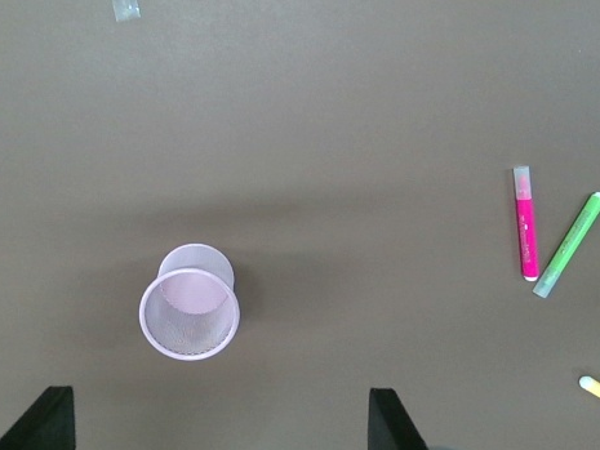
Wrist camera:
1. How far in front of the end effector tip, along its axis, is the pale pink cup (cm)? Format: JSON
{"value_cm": 36.7}
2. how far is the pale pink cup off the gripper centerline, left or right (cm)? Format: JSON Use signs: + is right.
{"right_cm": -6.0}
